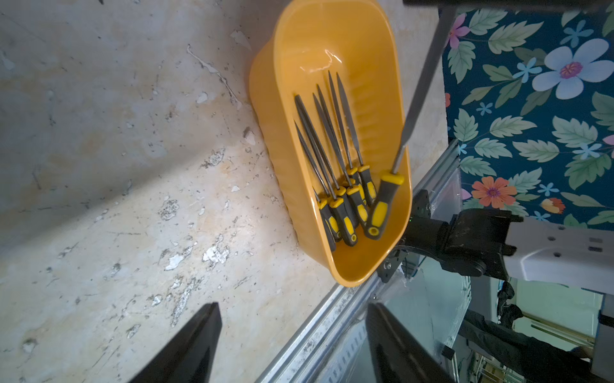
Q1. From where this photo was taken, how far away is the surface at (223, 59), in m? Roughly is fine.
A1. It's 0.19 m away.

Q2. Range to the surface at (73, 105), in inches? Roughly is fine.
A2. It's about 5 in away.

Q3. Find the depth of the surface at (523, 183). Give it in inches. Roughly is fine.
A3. The surface at (523, 183) sits about 20 in away.

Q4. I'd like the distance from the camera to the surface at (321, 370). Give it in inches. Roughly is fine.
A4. It's about 12 in away.

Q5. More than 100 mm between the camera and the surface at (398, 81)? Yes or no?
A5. yes

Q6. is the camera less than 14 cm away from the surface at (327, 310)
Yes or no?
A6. no

